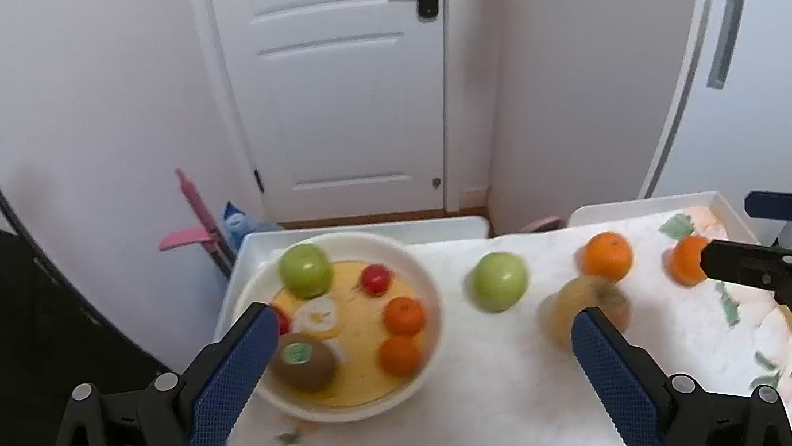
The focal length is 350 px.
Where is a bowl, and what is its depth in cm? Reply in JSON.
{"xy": [360, 248], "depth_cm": 36.6}
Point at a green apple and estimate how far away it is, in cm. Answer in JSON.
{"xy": [306, 271], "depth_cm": 31.1}
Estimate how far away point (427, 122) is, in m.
1.25
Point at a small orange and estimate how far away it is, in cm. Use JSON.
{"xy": [606, 256], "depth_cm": 32.9}
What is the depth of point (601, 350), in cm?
8.6
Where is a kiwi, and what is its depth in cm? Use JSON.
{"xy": [302, 362], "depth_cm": 24.5}
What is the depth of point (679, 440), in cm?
4.6
